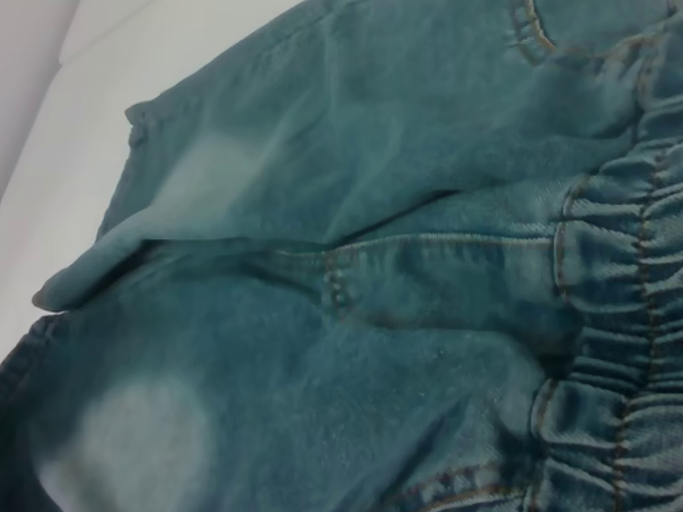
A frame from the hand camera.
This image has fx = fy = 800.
Query: is the gathered waistband at (635, 321) closer than 30 centimeters to the camera
Return a boolean.
Result: true
Query: Straight-line distance, the gathered waistband at (635, 321) to the surface at (470, 293)? A rough figure will do.
Result: Close to 6 centimeters.
Query: The surface at (234, 367) or the surface at (470, 293): which one is farther away from the camera?
Result: The surface at (234, 367), by depth.
Query: Would you say the surface at (398, 257) or the surface at (555, 325) is farther from the camera?
Result: The surface at (398, 257), it's more distant.
Query: the depth at the surface at (188, 84)? A rough figure will do.
Result: Depth: 56 centimeters.
Query: How far is the surface at (455, 141) from me, looking through this camera? A rough figure will do.
Result: The surface at (455, 141) sits about 28 centimeters away.
Query: how far away is the surface at (204, 97) from the camera in this shot
A rough figure will do.
Result: Its depth is about 52 centimeters.
